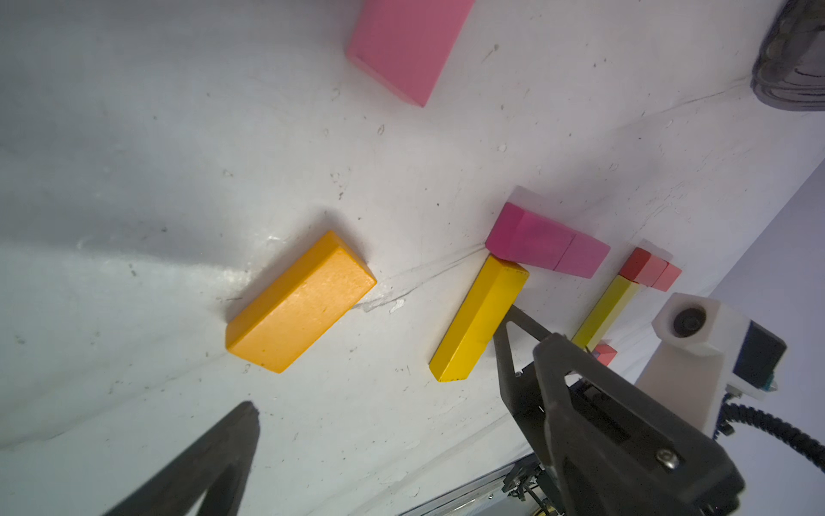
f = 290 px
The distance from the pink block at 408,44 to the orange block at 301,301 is 97 millimetres.
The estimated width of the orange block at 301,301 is 31 millimetres.
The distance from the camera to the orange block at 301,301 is 121 millimetres.
